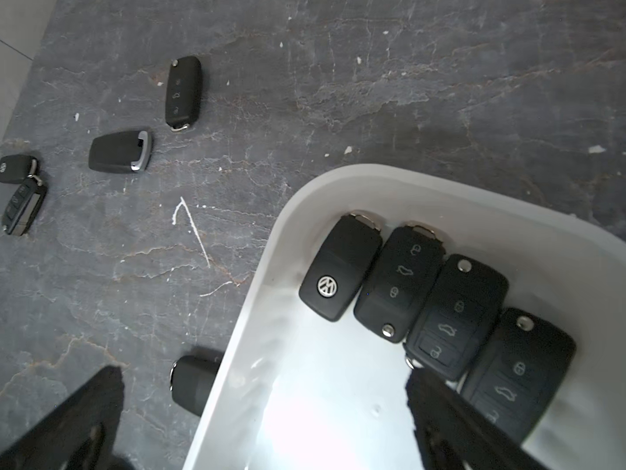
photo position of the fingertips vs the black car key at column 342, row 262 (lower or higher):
lower
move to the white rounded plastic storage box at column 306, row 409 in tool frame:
right by 2.4 cm, down by 10.9 cm, forward by 5.8 cm
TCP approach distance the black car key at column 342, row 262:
9.4 cm
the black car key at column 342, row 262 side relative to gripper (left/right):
right
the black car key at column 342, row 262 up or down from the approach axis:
down
